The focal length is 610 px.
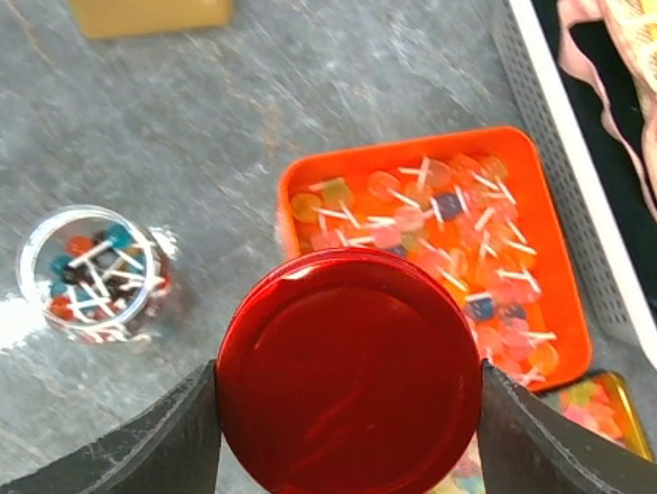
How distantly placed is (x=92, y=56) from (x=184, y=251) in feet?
0.53

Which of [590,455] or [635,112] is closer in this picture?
[590,455]

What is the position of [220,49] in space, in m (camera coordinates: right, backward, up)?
(-0.082, -0.482, 0.150)

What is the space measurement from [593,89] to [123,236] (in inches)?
12.88

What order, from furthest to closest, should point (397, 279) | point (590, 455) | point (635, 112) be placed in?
point (635, 112) > point (397, 279) > point (590, 455)

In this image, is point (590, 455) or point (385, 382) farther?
point (385, 382)

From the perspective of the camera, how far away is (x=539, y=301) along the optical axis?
454 mm

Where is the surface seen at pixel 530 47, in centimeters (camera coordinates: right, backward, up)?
(13.0, -39.7, 12.8)

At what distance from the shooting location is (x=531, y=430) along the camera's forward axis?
0.10 m

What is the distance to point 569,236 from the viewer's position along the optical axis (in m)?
0.46

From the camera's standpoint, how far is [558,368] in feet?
1.44

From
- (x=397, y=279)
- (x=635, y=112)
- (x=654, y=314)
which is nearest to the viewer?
(x=397, y=279)

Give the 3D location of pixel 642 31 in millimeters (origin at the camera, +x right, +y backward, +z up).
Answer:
(205, -397, 140)

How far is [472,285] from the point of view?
17.78 inches

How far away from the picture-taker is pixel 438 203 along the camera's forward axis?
46.3cm

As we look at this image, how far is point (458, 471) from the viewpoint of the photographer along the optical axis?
41.4 cm

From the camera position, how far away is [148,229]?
0.44 metres

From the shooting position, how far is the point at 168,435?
4.05 inches

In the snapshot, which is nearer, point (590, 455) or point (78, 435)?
point (590, 455)

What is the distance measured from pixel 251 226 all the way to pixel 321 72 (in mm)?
136

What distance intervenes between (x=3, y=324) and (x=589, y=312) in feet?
1.39

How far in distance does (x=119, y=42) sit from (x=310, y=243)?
8.17 inches

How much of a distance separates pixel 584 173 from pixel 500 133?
0.247 ft
